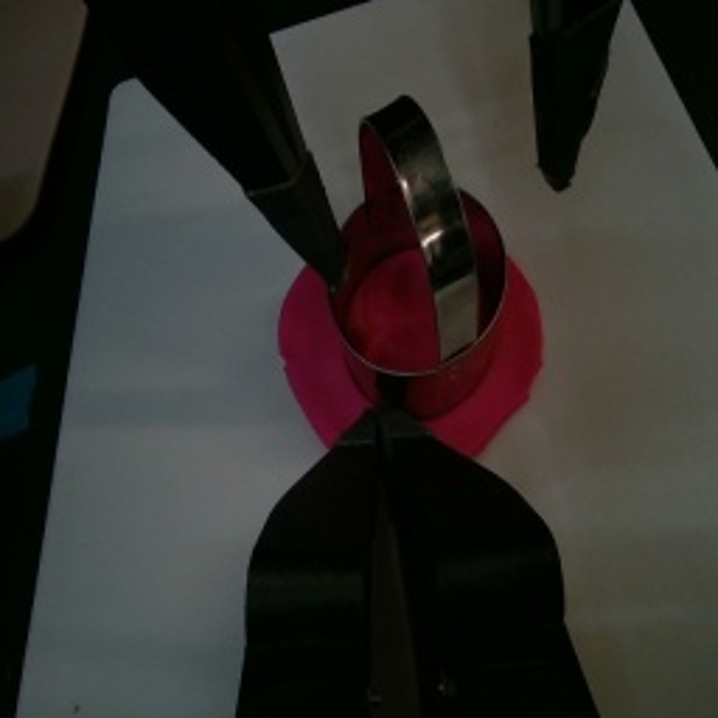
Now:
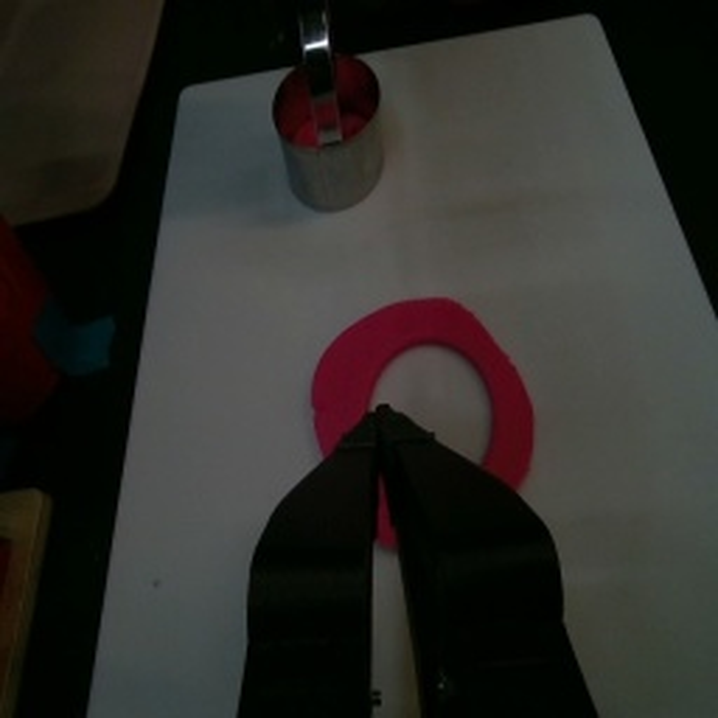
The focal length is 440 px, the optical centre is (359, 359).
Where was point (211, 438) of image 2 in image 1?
[144, 513]
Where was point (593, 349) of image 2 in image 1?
[613, 351]
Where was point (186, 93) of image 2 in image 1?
[118, 92]
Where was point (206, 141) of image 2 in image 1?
[139, 146]
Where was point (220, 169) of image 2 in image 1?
[154, 177]
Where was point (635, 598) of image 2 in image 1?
[694, 690]
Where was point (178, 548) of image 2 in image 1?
[103, 662]
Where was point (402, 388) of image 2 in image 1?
hidden
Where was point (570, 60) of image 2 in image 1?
out of view
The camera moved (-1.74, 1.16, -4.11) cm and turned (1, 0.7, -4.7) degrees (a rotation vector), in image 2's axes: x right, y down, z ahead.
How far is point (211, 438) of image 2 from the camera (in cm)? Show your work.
Same point in image 1: (144, 513)
Lens distortion: small, but non-square pixels can throw off triangulation
Estimated depth: about 20.1 cm
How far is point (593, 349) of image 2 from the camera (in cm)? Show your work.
Same point in image 1: (613, 351)
Lens distortion: small
With the camera's turn undone = (613, 351) rotated by (-1, -0.7, 4.7) degrees = (605, 379)
Disparity in y = 379 - 349 = 30 px
Pixels from centre = 379 - 359 = 20 px
Depth = (focal length * move down - pixels from centre * move ahead) / disparity = (440 * 1.16 - 20 * (-4.11)) / 30 = (510.4 - (-82.2)) / 30 = 592.6 / 30 = 19.8 cm
